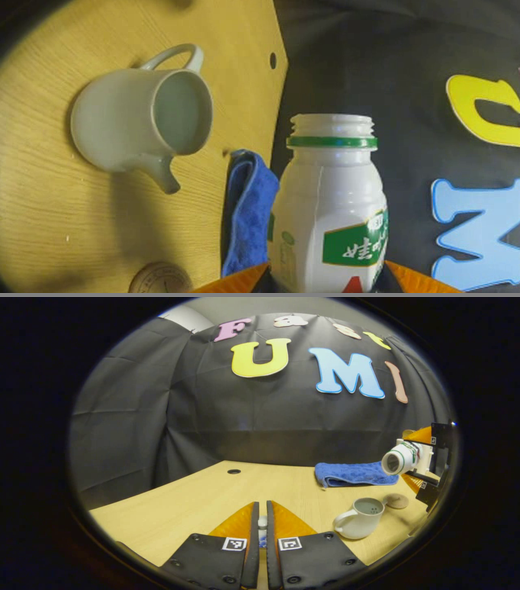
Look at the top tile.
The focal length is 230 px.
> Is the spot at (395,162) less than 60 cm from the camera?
Yes
